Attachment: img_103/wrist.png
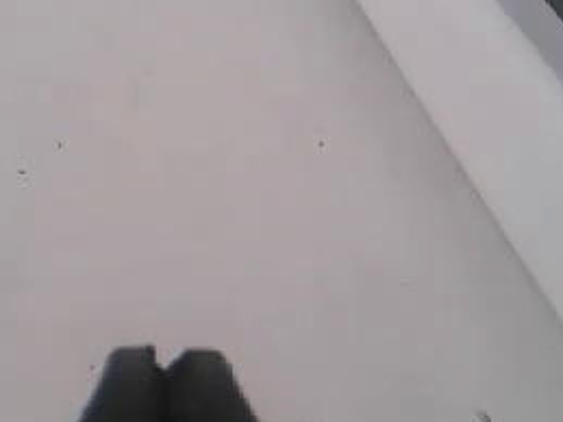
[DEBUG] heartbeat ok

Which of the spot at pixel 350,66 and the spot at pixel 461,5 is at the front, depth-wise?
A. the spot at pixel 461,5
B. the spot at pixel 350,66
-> A
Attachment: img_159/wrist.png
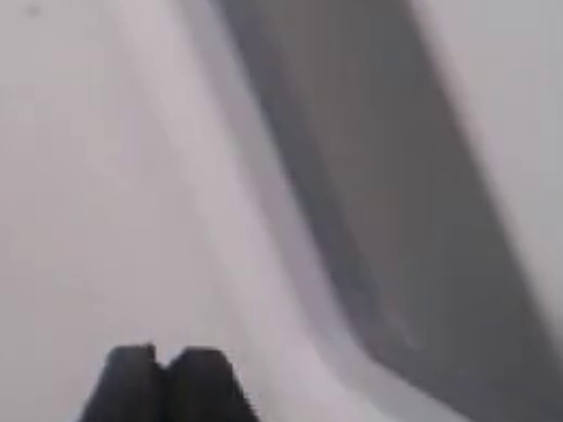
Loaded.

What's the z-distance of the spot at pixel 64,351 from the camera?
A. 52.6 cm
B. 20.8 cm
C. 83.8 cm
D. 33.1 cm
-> D
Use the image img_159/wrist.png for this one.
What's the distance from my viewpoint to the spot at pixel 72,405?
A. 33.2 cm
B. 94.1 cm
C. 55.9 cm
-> A
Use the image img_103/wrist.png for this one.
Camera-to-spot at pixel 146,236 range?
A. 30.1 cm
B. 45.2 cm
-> A
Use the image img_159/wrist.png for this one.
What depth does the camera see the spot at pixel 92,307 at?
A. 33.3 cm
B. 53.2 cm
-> A
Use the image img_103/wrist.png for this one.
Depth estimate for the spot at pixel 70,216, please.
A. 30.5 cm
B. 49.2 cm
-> A
